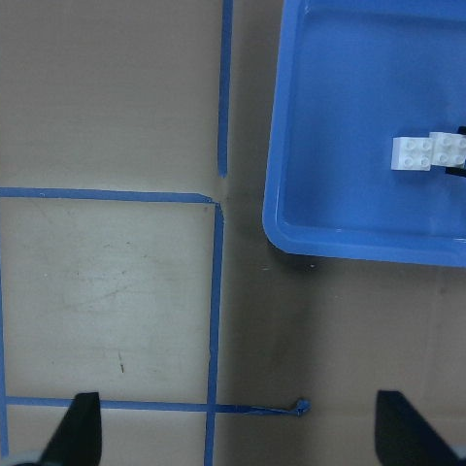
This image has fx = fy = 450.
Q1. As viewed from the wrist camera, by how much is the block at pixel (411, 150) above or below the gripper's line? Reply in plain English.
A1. About 109mm up.

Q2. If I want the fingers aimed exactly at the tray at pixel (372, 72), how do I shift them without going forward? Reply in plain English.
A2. Slide 154mm to the right and 188mm up.

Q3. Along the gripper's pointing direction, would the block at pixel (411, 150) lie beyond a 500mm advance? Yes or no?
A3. No.

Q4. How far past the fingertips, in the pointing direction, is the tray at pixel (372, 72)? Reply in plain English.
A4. The tray at pixel (372, 72): 308mm.

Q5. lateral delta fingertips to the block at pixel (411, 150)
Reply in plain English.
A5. 189mm to the right, roughly.

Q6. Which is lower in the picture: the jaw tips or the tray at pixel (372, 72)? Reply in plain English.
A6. The jaw tips are lower in the picture.

